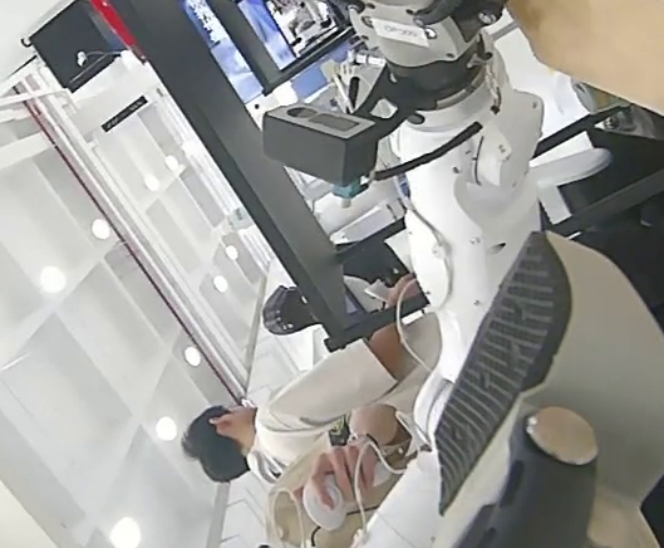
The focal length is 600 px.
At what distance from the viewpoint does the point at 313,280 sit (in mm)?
921

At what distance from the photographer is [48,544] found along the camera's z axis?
3.57 metres

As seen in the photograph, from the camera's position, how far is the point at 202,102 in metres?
0.83

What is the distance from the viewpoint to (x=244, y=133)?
36.16 inches
